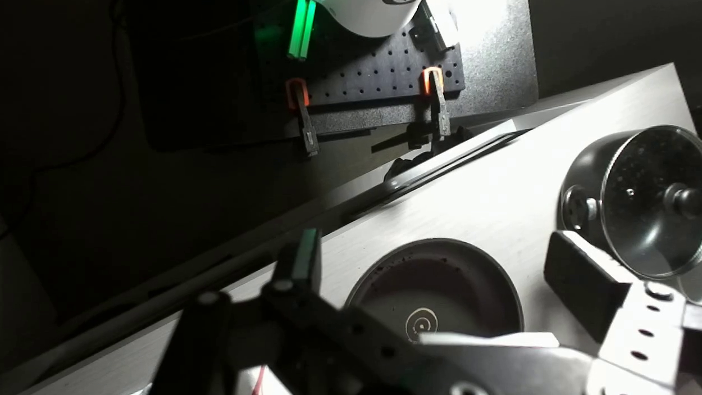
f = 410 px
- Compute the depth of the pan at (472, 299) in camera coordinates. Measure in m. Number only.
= 0.685
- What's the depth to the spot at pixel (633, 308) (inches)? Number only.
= 4.2
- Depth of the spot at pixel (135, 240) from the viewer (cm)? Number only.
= 143.8
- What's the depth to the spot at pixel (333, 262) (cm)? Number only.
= 65.7
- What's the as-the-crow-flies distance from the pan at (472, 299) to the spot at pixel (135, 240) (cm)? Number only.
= 121.2
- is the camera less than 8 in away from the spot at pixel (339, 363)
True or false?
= True
